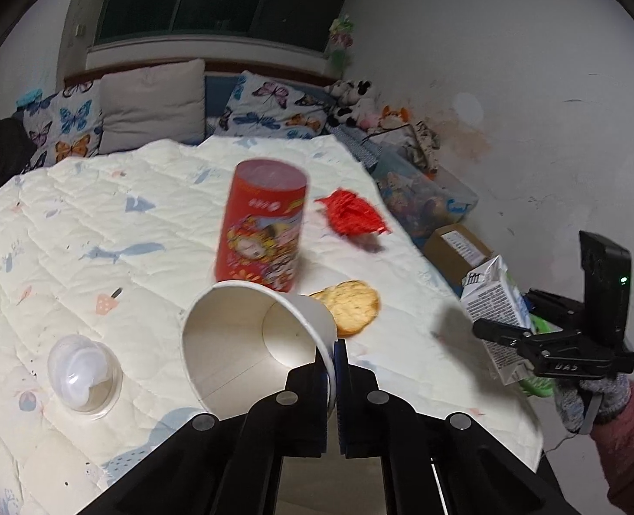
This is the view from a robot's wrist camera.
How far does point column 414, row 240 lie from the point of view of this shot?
I'd say 102.0 cm.
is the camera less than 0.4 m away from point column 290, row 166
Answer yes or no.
Yes
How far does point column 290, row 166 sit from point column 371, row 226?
They're about 15.3 cm apart.
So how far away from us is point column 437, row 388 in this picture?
Around 21.9 cm.
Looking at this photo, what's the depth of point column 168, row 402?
Around 14.9 cm.
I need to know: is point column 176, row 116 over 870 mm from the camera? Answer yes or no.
Yes
